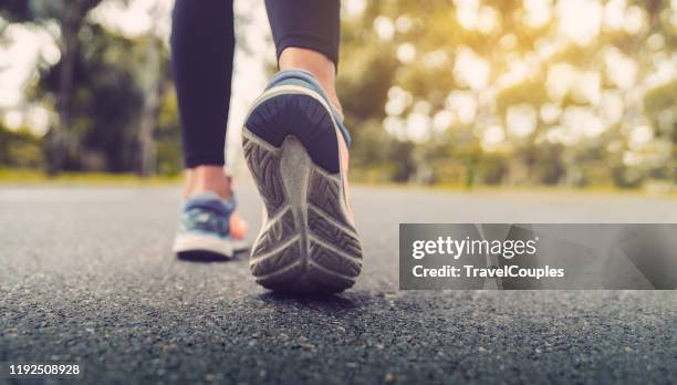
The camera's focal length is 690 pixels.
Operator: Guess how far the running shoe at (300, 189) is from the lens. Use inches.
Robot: 26.6 in
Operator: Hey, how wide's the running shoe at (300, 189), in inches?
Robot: 3.4 in
